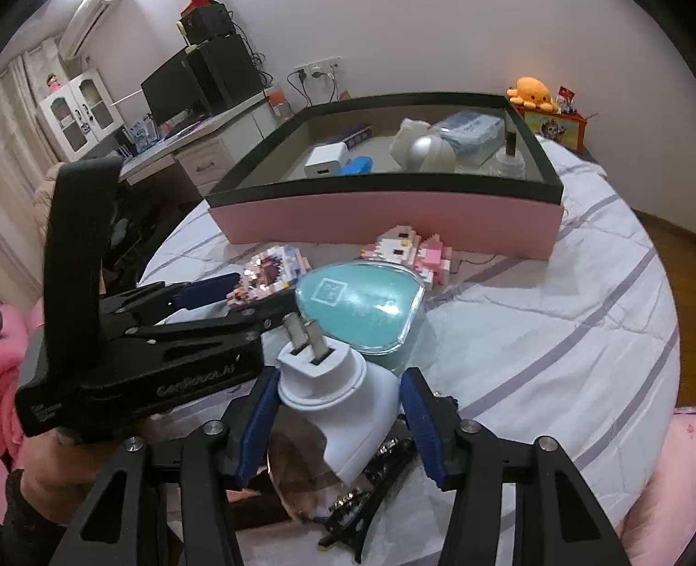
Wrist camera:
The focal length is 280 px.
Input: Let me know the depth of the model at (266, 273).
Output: around 0.186 m
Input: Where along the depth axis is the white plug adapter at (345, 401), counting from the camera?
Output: around 0.090 m
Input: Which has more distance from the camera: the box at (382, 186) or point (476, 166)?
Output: point (476, 166)
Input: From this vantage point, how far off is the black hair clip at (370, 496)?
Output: around 0.092 m
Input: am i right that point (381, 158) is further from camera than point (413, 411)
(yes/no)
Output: yes
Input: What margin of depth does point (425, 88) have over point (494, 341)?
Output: around 0.891 m
